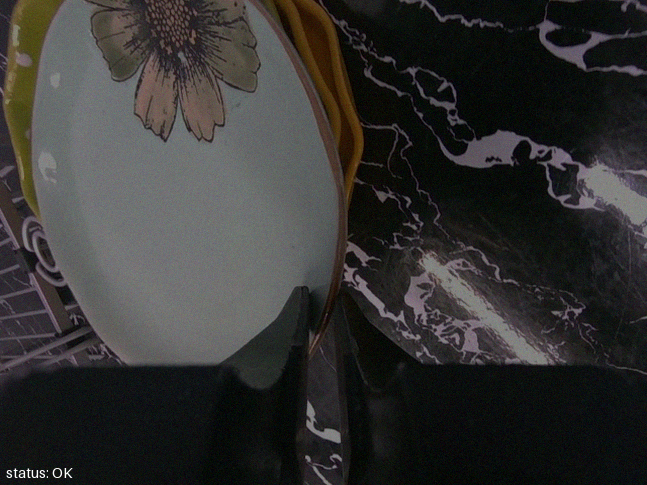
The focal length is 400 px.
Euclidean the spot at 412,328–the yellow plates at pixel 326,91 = 13.3 cm
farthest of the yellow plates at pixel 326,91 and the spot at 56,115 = The spot at 56,115
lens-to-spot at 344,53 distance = 18.9 cm
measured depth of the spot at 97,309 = 21.6 cm
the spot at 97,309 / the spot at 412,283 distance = 17.3 cm
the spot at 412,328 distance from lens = 22.1 cm
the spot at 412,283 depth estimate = 21.1 cm
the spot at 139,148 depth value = 19.2 cm
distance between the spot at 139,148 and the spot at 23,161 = 8.9 cm
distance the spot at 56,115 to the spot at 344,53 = 15.2 cm
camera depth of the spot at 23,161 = 22.5 cm
